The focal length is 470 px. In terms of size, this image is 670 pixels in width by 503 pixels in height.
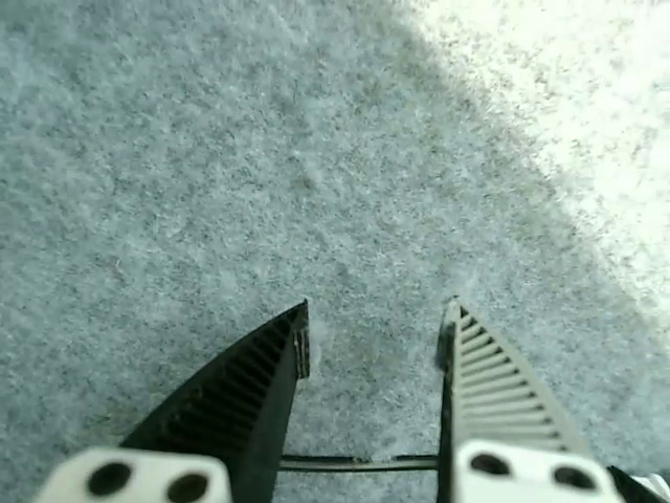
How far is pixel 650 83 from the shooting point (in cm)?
13.4

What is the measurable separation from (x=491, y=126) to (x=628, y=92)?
0.039 metres

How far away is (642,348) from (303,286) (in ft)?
0.396

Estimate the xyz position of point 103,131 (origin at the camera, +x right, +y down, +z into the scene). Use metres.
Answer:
(-0.066, -0.034, 0.135)

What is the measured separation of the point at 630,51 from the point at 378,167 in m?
0.076

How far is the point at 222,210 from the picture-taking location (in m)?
0.144

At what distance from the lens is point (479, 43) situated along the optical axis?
13.0 centimetres

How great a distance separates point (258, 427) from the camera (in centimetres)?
9.0

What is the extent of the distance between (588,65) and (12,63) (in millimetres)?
158

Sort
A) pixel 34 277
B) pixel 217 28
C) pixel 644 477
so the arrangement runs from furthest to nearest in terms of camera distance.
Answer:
pixel 644 477
pixel 34 277
pixel 217 28

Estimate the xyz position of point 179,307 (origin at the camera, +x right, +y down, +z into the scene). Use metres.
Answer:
(-0.051, 0.018, 0.155)

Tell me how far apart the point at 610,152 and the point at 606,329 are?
6.1 centimetres

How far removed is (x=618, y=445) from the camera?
0.597ft

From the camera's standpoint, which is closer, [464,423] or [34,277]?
[464,423]

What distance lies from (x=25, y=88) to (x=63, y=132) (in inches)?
0.57

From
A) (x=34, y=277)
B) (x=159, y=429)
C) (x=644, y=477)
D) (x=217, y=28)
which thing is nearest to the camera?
(x=159, y=429)

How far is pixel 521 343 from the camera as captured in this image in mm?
163

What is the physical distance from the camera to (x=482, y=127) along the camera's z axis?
0.137m

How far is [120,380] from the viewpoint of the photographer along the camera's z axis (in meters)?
0.164

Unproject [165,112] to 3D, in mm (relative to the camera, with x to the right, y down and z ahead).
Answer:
(-48, -39, 133)

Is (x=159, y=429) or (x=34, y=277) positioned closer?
(x=159, y=429)

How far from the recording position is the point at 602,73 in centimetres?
13.3

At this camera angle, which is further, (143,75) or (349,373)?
(349,373)
